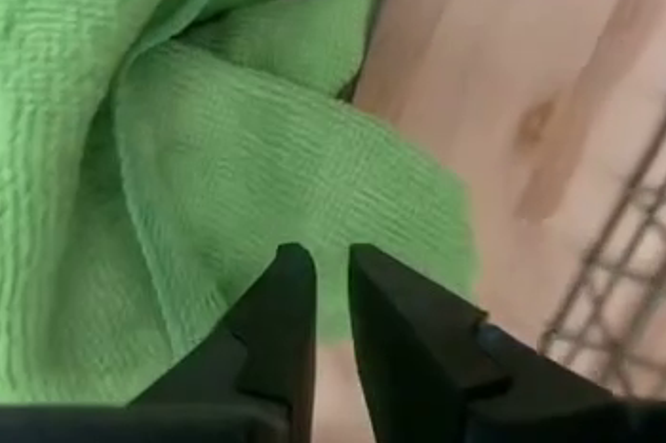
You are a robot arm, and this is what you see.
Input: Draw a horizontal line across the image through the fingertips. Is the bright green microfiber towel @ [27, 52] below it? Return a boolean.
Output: False
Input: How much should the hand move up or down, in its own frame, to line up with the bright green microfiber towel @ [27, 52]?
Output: Up by 38 mm
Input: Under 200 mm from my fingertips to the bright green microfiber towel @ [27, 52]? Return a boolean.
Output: True
